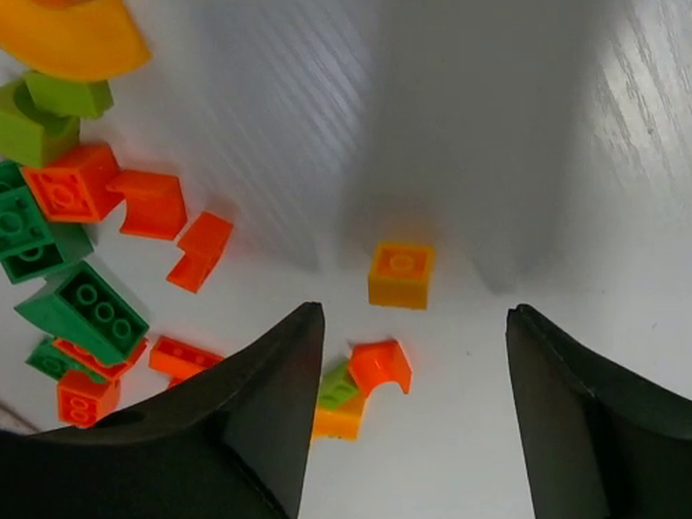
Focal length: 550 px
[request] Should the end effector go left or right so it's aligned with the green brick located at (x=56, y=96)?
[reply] left
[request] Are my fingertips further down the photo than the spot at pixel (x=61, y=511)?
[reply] no
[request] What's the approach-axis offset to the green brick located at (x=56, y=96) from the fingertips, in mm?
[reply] 30 mm
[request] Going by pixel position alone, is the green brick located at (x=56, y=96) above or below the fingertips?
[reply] above
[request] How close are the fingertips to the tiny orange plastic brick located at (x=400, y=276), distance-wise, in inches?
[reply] 0.5 in
